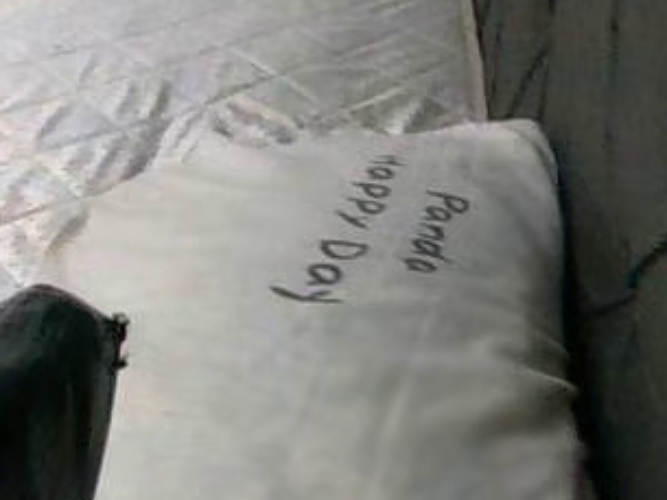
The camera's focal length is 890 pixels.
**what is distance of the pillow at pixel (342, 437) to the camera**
33.2 cm.

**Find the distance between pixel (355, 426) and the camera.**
33.7 cm.

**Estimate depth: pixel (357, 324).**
38.4 cm.

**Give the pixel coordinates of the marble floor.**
Marble floor not found.

